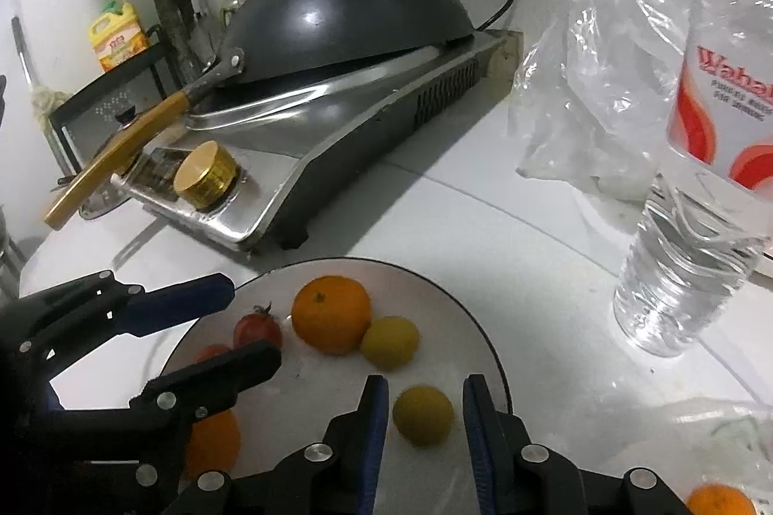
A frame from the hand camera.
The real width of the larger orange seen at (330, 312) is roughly 38 millimetres.
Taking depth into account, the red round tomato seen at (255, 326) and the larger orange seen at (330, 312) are 44 millimetres apart.
